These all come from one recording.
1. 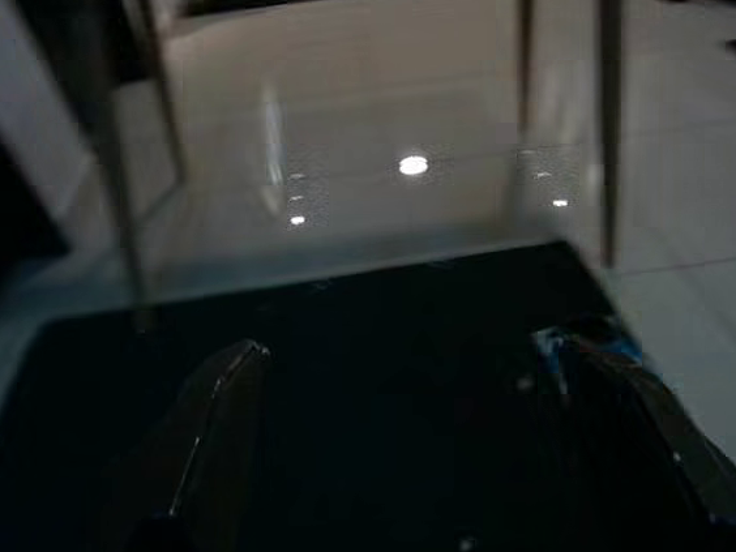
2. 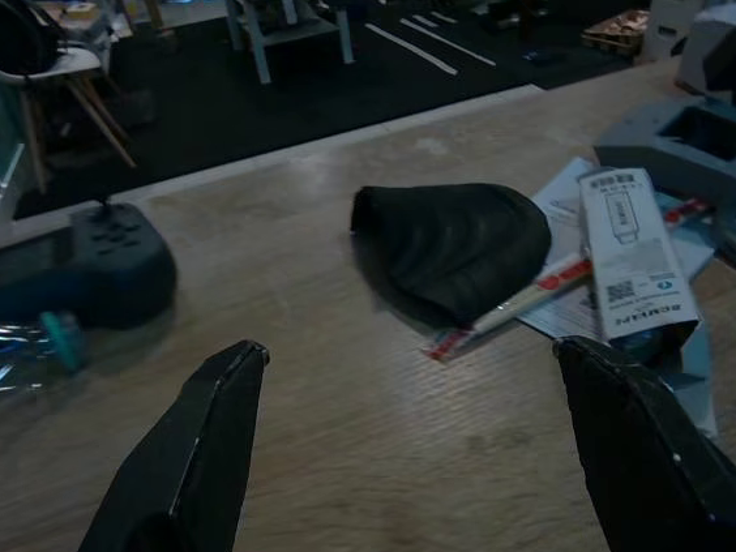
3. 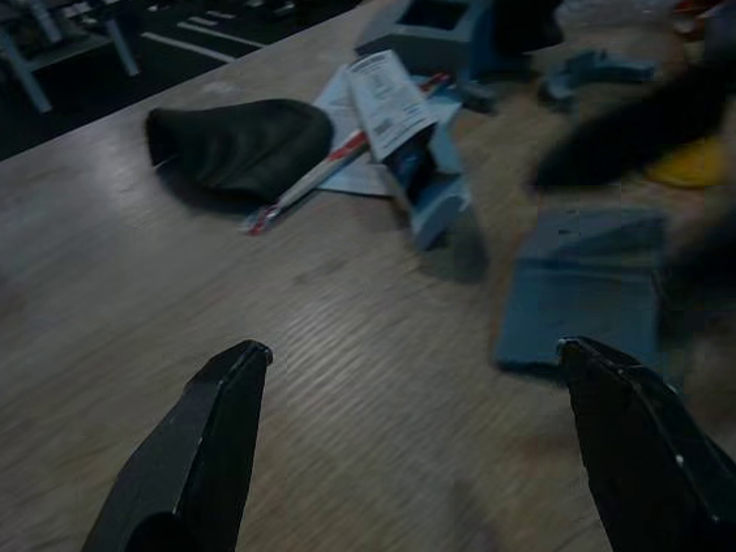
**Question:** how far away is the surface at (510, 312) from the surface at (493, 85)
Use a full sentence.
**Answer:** The vector from the surface at (493, 85) to the surface at (510, 312) has a length of 8.0 inches.

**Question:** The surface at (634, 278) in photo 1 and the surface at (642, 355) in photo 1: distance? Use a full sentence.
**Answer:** The estimated distance from the surface at (642, 355) in photo 1 to the surface at (634, 278) in photo 1 is 8.1 inches.

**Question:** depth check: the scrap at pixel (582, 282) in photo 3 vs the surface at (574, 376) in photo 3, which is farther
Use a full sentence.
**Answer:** Of the scrap at pixel (582, 282) in photo 3 and the surface at (574, 376) in photo 3, the more remote from the camera is the scrap at pixel (582, 282) in photo 3.

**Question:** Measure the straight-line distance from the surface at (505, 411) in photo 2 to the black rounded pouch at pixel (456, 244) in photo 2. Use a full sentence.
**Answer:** Measured in 3D, the distance from the surface at (505, 411) in photo 2 to the black rounded pouch at pixel (456, 244) in photo 2 is 3.8 inches.

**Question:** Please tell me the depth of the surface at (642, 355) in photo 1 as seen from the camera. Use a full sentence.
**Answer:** From the look of it, the surface at (642, 355) in photo 1 is 37.2 inches from the camera.

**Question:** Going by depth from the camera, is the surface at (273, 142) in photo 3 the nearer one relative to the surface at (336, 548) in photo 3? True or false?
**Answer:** False

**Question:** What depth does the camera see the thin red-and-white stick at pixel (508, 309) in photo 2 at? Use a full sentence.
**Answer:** Relative to the camera, the thin red-and-white stick at pixel (508, 309) in photo 2 sits at a depth of 9.5 inches.

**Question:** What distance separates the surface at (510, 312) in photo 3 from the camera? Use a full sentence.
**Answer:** In camera coordinates, the surface at (510, 312) in photo 3 has a depth of 7.3 inches.

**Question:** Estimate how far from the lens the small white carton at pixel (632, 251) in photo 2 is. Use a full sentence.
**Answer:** The small white carton at pixel (632, 251) in photo 2 appears at a camera distance of 8.7 inches.

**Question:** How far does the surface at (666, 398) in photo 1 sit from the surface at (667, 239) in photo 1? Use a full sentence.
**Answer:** The estimated distance from the surface at (666, 398) in photo 1 to the surface at (667, 239) in photo 1 is 49.2 inches.

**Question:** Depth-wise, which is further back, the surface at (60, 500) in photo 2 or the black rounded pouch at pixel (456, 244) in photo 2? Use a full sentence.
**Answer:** For the surface at (60, 500) in photo 2 versus the black rounded pouch at pixel (456, 244) in photo 2, the deeper object is the black rounded pouch at pixel (456, 244) in photo 2.

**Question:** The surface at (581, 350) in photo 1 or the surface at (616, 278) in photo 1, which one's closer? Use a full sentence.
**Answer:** Weighing the surface at (616, 278) in photo 1 against the surface at (581, 350) in photo 1 for camera distance, the nearer is the surface at (581, 350) in photo 1.

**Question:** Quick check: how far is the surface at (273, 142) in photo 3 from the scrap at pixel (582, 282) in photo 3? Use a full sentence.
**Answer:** The real-world distance between the surface at (273, 142) in photo 3 and the scrap at pixel (582, 282) in photo 3 is approximately 7.4 inches.

